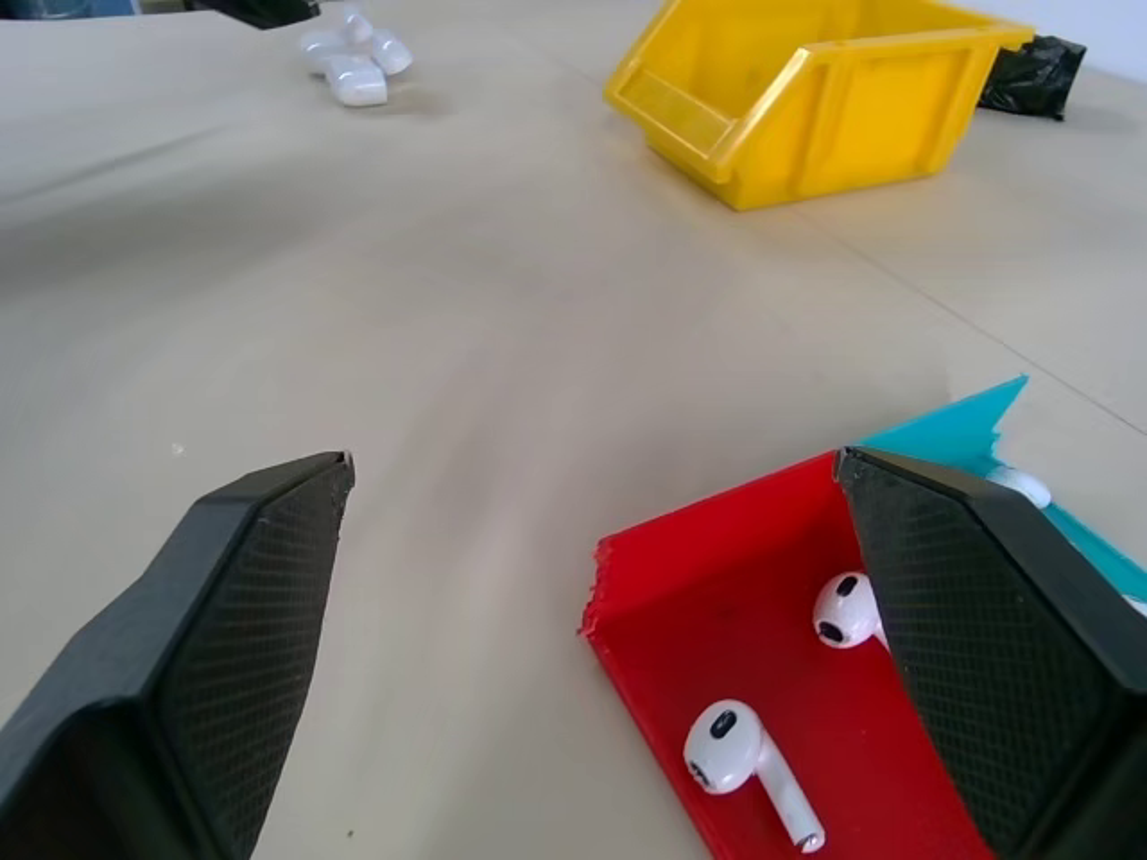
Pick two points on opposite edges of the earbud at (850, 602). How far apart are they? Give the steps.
Real span ~ 2.0 cm
Endpoints: (850, 574), (850, 647)
Span in the image = 647 - 574 = 73 px
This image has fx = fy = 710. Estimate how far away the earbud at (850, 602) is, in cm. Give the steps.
Distance = focal length * real span / span in the image = 710 * 2.0 / 73 = 19.5 cm
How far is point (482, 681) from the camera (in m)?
0.197
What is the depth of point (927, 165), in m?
0.421
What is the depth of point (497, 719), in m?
0.189
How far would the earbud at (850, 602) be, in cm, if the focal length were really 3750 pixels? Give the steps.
Distance = focal length * real span / span in the image = 3750 * 2.0 / 73 = 102.7 cm
